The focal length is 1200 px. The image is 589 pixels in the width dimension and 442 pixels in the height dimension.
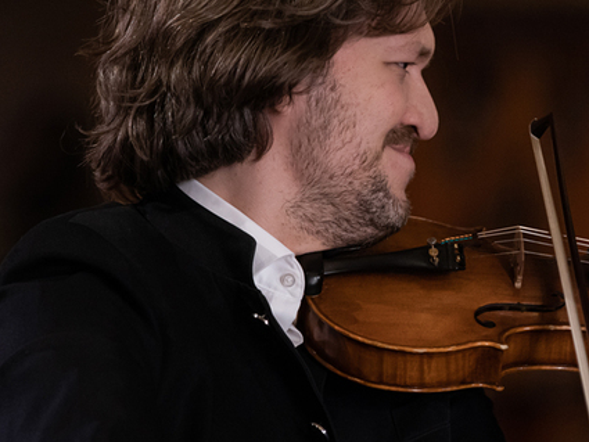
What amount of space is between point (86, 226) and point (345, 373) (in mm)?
345

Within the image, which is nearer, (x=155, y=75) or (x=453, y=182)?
(x=155, y=75)

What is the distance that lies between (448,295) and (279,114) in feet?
1.07

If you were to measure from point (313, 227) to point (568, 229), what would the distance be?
370 millimetres

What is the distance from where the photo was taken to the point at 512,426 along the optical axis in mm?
7093

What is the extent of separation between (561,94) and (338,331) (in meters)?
6.12

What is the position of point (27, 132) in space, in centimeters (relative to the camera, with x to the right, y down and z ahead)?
(-161, -53, 751)

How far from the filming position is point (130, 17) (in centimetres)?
167

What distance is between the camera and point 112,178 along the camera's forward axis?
1.73 metres

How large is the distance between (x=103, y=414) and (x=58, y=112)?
665cm

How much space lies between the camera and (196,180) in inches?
64.5

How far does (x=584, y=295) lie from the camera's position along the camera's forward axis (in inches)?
48.9

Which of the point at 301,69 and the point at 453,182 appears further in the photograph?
the point at 453,182

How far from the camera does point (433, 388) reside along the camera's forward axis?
143 cm

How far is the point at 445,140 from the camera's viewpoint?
750 cm

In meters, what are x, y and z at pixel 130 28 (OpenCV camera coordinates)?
(-0.22, -0.26, 1.67)

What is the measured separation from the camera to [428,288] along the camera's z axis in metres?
1.59

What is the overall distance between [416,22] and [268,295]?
0.41 metres

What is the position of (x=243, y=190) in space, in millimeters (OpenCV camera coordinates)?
(-67, -40, 1607)

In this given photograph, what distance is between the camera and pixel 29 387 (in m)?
1.16

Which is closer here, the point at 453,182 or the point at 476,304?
the point at 476,304
